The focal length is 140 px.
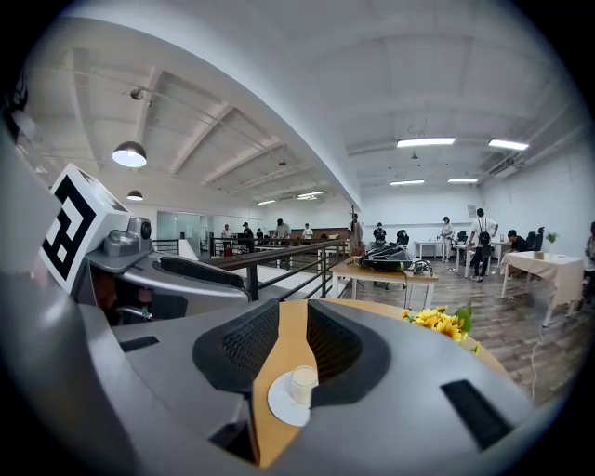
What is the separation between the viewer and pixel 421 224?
4.447 m

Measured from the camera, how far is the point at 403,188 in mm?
4906

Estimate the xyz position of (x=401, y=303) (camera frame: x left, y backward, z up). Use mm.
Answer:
(-1745, -1865, -1164)

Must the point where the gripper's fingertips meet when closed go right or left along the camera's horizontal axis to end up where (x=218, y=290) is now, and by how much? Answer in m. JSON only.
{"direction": "left", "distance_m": 0.052}

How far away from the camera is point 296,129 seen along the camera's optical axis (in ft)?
4.129

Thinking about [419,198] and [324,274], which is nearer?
[324,274]

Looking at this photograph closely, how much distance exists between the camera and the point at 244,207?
6556 millimetres

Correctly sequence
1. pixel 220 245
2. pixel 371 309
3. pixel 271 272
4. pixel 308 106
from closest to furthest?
1. pixel 371 309
2. pixel 308 106
3. pixel 271 272
4. pixel 220 245

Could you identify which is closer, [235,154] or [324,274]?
[324,274]

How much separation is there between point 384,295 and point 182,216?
24.019ft

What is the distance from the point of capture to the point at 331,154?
7.438 ft

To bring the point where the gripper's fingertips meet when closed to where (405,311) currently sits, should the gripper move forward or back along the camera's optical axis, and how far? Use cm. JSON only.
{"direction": "forward", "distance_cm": 22.5}

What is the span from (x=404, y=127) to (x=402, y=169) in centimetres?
228.8

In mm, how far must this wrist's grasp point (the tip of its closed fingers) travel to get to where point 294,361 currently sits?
386

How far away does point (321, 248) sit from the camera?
6.098ft

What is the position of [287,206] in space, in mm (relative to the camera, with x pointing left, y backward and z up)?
(363, -6376, 1216)

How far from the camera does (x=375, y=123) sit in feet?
8.048

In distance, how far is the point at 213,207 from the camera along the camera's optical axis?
5983mm

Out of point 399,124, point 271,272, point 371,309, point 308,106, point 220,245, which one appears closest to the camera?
point 371,309

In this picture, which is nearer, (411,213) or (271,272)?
(271,272)

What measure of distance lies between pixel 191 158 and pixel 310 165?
404.8 centimetres

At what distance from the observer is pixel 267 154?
3.892 meters

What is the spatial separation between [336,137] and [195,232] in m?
6.432

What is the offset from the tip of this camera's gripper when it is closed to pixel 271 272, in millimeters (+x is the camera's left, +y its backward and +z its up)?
(681, -3860, -1096)

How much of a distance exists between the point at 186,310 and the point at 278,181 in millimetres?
5996

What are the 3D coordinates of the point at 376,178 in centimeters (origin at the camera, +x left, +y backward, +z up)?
(-320.6, -495.9, 220.6)

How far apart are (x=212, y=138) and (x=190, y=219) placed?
12.628 feet
